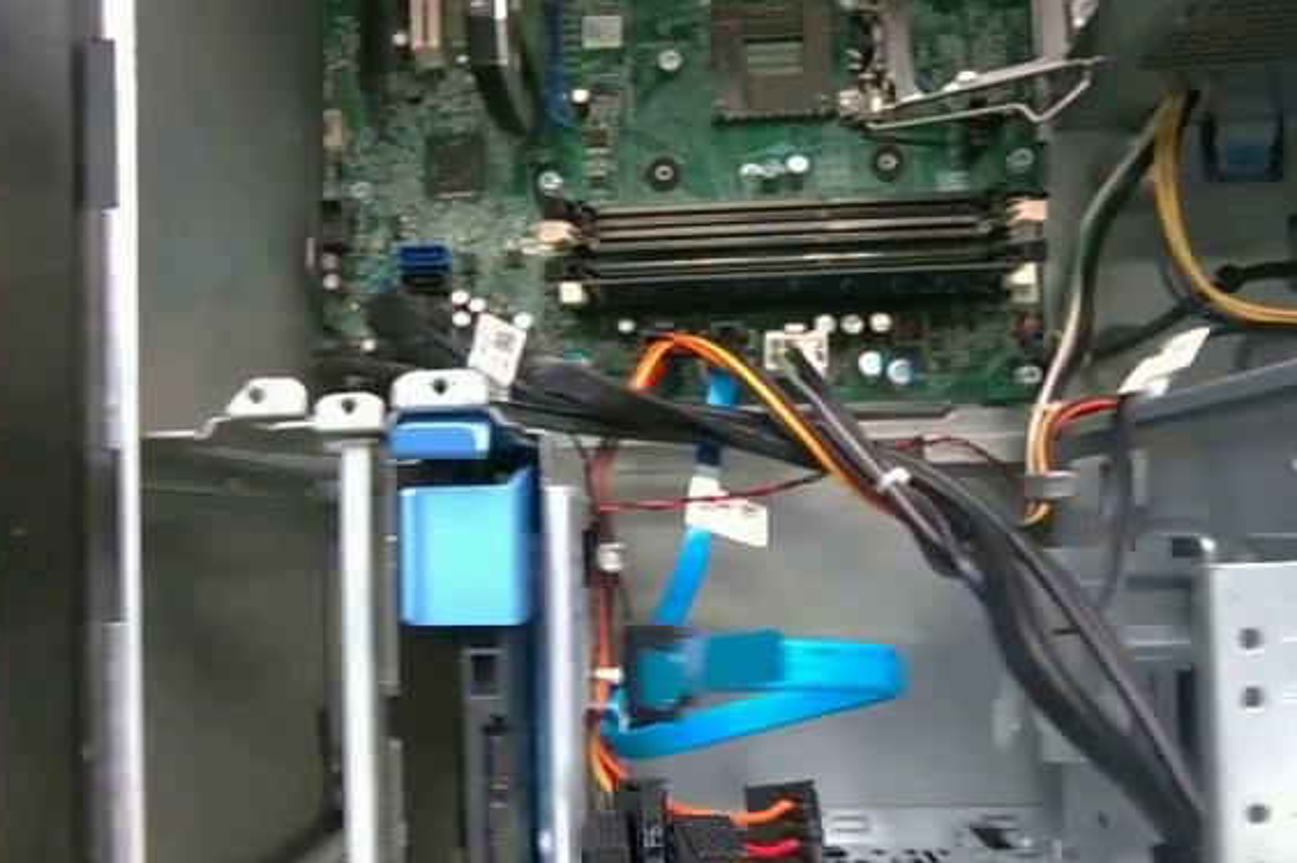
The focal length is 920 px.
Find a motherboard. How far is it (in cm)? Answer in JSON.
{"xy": [596, 148], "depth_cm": 31.2}
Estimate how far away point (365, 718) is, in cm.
17.5
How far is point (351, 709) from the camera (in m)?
0.175
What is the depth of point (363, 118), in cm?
31.9
